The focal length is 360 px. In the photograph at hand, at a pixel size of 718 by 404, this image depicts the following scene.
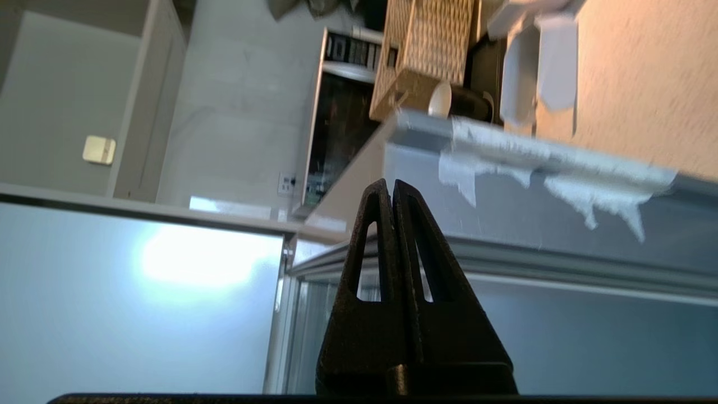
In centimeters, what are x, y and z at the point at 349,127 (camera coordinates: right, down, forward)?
(-2.7, -20.7, 102.1)

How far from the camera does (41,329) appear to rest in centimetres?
58.9

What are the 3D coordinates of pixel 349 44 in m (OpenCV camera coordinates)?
(-0.030, -0.452, 1.050)

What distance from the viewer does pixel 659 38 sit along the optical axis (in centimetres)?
39.1

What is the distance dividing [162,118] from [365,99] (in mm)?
666

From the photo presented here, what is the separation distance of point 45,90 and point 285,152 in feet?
2.500

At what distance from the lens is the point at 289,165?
1.373 m

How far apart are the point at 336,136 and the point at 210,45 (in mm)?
722

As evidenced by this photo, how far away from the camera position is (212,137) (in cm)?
130.4

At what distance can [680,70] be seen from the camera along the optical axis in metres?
0.363

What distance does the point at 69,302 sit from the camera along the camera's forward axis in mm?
601

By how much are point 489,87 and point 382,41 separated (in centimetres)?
48.4

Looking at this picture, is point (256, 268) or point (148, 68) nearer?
point (256, 268)

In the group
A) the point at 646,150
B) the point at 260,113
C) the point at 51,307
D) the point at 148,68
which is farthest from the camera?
the point at 260,113

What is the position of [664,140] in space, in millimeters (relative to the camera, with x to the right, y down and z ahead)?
(309, -61, 365)

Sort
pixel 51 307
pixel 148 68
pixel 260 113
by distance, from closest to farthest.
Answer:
pixel 51 307, pixel 148 68, pixel 260 113

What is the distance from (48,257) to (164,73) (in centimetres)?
72.1

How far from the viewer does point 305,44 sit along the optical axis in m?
1.471

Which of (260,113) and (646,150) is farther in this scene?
(260,113)

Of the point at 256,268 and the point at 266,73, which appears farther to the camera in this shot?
the point at 266,73

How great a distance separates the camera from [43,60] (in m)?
1.148

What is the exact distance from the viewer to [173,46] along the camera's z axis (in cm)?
116.2

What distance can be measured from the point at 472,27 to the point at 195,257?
2.442 feet
